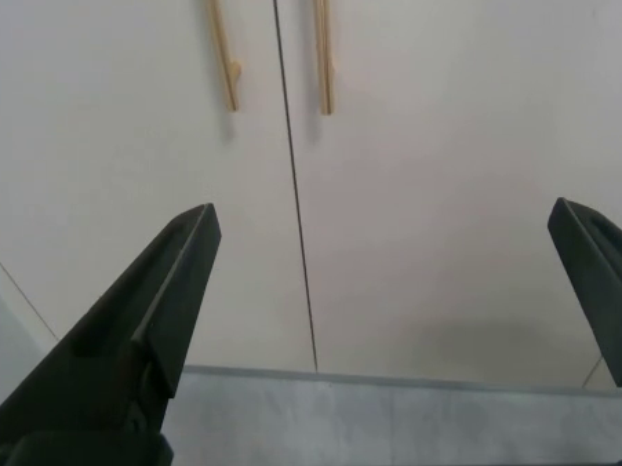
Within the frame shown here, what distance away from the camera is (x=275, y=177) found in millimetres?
449

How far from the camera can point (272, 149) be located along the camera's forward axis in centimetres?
42.7

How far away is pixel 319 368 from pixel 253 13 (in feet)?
1.72

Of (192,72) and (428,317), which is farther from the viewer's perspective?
(428,317)

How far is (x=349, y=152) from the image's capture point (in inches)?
16.44

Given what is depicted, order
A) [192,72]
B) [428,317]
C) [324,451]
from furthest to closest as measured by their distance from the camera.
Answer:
[324,451] → [428,317] → [192,72]

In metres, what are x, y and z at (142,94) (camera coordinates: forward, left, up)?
(0.403, 0.145, 0.120)

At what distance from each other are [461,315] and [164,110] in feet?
1.37

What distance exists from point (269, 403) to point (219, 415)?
0.09 m

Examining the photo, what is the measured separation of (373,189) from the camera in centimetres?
44.3

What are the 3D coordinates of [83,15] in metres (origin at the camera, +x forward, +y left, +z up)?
(0.361, 0.175, 0.167)

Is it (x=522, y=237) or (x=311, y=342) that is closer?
(x=522, y=237)

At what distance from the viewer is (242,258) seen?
54.0 cm

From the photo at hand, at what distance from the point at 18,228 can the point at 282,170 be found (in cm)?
33.3

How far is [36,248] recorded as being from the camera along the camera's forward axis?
0.57 meters

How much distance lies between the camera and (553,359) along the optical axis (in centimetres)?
60.9

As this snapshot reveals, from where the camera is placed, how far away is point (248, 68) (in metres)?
0.37

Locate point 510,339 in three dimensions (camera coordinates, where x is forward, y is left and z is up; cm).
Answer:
(59.0, -27.4, -14.7)

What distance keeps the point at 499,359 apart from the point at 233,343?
39.1 cm

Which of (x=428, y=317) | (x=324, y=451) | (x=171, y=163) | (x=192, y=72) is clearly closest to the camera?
(x=192, y=72)

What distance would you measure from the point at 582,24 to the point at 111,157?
0.43 meters

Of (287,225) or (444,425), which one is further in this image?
(444,425)

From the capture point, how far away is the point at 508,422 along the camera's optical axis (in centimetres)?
72.2
